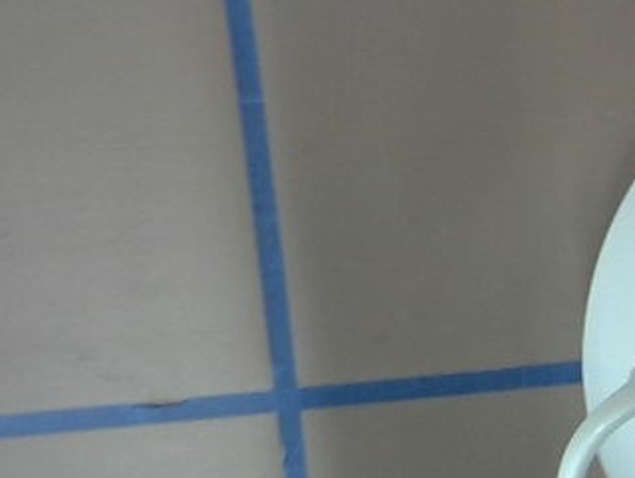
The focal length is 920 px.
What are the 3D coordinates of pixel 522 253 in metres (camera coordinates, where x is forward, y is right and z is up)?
(0.353, 0.079, -0.006)

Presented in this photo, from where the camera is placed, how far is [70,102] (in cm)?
34.9

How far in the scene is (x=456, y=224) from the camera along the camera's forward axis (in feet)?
1.16

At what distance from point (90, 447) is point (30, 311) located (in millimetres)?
59

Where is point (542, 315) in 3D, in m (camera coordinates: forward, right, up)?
(0.357, 0.088, -0.030)

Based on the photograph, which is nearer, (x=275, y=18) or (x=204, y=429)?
(x=275, y=18)

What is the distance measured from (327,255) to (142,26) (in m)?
0.11

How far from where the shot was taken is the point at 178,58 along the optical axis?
34.5cm

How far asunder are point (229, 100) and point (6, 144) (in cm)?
8.4

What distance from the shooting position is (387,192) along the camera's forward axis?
35.1 centimetres

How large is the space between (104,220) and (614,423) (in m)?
0.21

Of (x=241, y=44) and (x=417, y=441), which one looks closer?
(x=241, y=44)

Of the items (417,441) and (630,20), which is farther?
(417,441)

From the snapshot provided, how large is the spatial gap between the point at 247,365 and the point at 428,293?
7.7 cm

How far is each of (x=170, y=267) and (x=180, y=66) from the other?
0.248 ft

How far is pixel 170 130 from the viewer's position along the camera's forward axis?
34.9 cm

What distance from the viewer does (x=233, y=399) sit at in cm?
36.5

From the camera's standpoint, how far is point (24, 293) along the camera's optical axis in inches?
14.19

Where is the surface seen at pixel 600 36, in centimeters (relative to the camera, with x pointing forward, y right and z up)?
(34.0, 10.5, 7.5)

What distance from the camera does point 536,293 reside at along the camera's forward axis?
0.35 meters

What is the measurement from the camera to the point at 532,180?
13.72 inches
